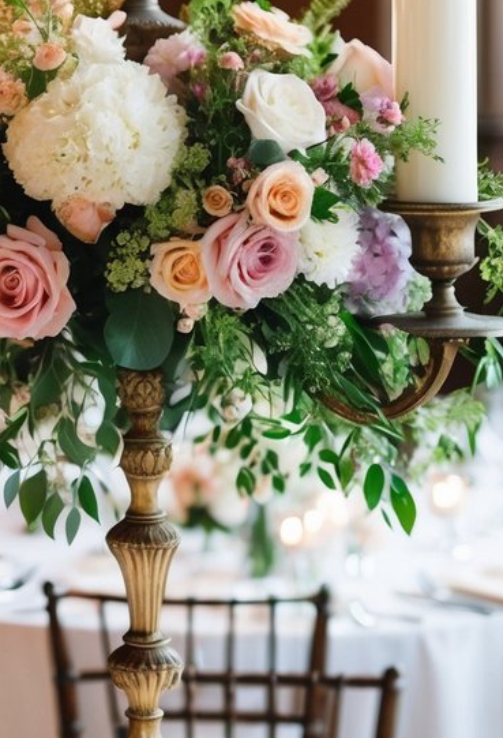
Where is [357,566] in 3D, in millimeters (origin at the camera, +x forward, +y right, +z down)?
(3541, 189, 352)

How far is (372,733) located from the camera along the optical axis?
11.1ft

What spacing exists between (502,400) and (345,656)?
35.6 inches

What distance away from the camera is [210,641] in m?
3.31

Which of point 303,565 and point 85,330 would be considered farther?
point 303,565

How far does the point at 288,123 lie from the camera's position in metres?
1.36

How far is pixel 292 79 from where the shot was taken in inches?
54.1

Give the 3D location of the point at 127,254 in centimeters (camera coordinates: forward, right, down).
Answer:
(136, -9, -8)

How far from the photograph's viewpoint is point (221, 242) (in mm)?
1338

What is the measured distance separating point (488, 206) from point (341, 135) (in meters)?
0.12

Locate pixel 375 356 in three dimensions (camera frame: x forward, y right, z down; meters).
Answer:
(1.48, 0.09, -0.01)

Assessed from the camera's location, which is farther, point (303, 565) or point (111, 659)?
point (303, 565)

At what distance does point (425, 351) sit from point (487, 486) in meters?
2.49

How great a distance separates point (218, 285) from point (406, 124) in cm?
19

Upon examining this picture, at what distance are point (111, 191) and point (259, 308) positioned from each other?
15 cm

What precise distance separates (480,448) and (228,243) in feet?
8.62

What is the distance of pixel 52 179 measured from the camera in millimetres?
1335

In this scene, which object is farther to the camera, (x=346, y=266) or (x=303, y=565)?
(x=303, y=565)

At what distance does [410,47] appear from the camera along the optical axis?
4.61ft

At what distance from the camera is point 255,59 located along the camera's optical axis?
1.42 m

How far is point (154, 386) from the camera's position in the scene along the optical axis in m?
1.44
